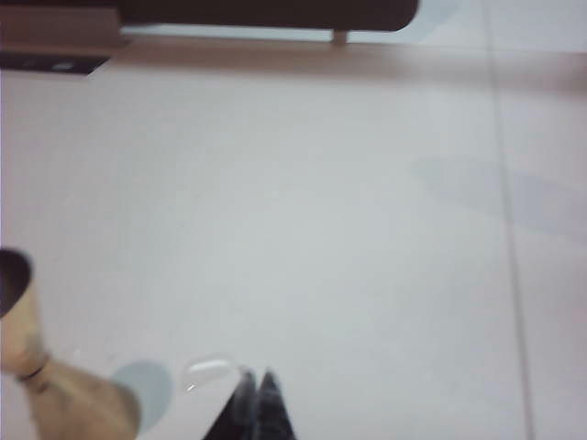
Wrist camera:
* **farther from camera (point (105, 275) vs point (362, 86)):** point (362, 86)
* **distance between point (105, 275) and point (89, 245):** 0.041 meters
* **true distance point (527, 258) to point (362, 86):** 0.286 meters
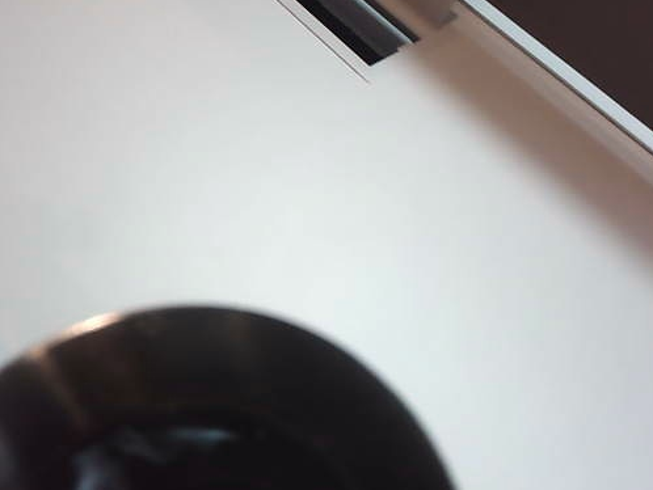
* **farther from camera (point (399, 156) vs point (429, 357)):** point (399, 156)
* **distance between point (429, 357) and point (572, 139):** 0.243 meters
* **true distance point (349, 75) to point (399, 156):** 0.086 meters
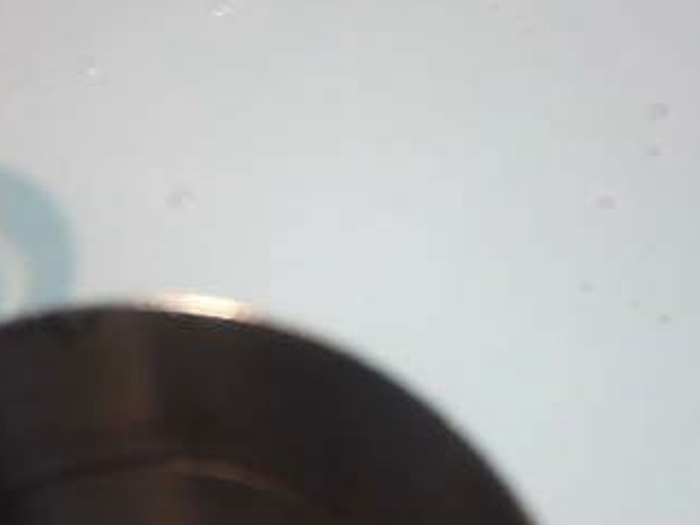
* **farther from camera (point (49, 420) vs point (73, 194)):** point (73, 194)
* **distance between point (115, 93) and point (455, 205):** 0.094 meters
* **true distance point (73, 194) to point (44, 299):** 0.031 meters
